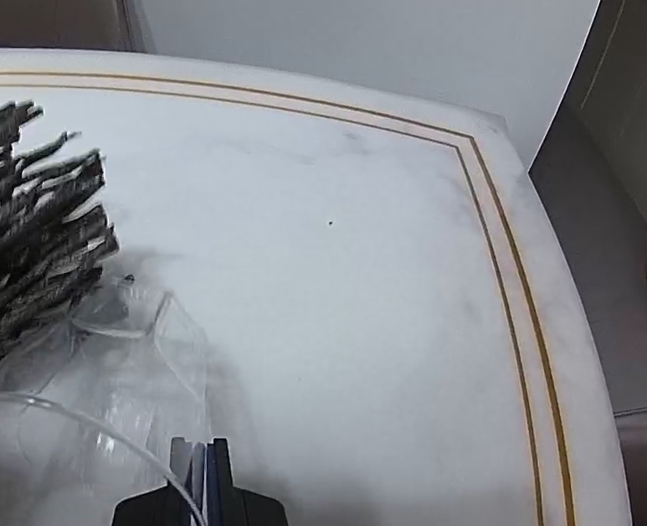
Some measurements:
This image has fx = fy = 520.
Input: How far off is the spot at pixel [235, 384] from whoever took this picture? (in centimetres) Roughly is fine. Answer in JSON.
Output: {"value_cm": 18}
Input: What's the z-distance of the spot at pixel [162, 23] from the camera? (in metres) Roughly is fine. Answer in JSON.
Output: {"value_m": 0.80}
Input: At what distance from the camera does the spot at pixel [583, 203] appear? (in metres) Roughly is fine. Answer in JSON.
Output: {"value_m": 1.90}
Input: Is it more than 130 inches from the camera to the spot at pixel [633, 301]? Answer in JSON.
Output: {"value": false}
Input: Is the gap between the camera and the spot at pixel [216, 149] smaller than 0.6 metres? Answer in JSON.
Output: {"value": true}
